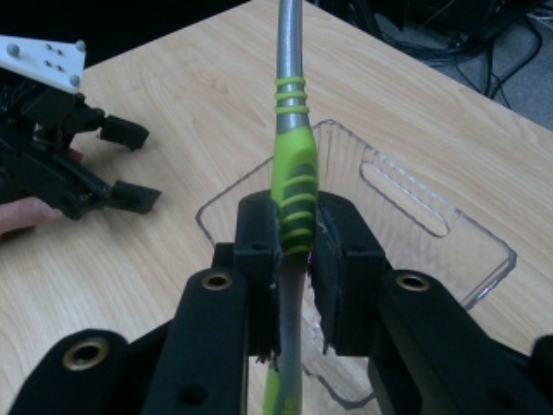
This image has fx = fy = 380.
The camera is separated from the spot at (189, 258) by 11.3 inches.
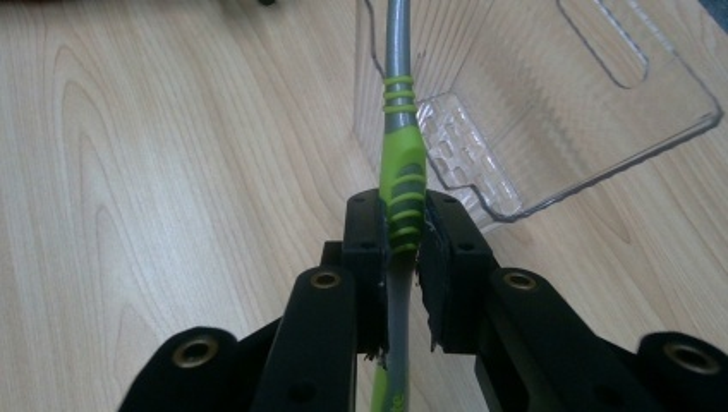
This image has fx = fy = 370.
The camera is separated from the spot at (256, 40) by 10.1 inches.
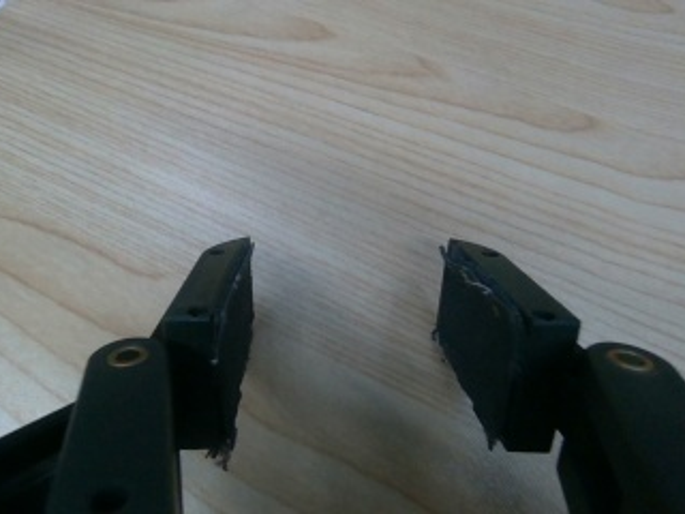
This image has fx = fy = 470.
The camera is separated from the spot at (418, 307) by 4.5 inches.
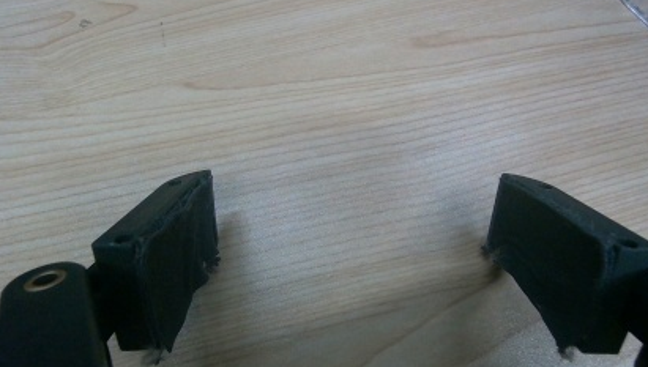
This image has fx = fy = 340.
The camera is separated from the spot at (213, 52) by 5.4 inches.
